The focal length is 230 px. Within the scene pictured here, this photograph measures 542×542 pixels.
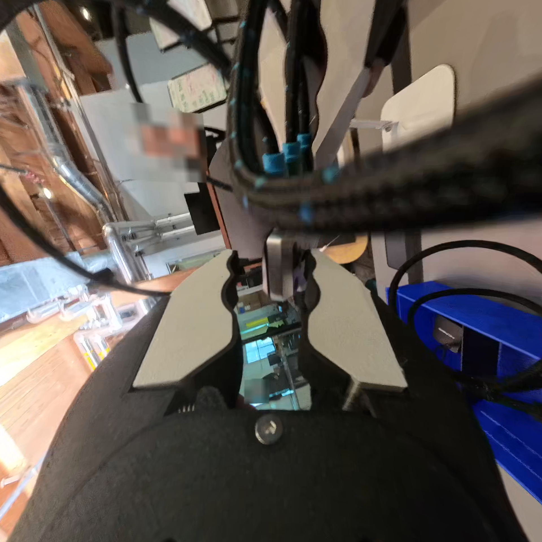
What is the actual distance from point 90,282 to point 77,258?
70.3 centimetres

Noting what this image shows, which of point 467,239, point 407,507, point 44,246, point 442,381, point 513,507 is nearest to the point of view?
point 407,507

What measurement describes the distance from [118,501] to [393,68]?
2.084 ft

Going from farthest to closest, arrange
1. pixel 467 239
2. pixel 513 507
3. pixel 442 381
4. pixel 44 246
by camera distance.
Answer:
pixel 513 507 > pixel 467 239 > pixel 44 246 > pixel 442 381

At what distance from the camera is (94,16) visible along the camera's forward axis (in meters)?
4.970

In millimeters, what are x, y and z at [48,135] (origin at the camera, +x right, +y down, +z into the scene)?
(-2385, -1445, 2433)

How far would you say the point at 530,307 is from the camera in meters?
0.323

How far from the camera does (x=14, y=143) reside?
2.898m

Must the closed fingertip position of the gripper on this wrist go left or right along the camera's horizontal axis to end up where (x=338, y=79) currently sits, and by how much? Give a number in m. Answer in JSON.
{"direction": "right", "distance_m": 0.035}

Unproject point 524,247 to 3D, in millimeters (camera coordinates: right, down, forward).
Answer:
(352, -32, 316)

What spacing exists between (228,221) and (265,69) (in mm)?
558

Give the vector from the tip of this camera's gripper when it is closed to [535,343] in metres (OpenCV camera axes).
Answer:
(0.319, 0.099, 0.132)

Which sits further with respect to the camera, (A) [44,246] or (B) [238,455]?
(A) [44,246]

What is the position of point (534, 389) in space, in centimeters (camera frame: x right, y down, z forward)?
(36.8, 16.5, 31.7)

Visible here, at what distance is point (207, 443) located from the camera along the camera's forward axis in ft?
0.153

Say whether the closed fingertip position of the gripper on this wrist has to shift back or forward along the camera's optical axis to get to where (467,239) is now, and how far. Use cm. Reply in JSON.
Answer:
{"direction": "forward", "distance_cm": 24.8}

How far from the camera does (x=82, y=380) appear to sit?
2.853 metres

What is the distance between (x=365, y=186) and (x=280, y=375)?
5.362m

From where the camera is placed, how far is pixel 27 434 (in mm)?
2110

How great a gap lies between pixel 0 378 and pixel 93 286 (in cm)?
145.1

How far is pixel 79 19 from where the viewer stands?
4.971 meters

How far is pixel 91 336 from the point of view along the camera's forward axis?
2435 mm

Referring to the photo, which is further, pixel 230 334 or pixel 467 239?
pixel 467 239

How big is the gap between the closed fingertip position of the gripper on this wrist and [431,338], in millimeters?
562

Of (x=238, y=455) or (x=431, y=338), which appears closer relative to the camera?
(x=238, y=455)

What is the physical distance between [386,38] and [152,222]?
4.470 m

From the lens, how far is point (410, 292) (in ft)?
1.459
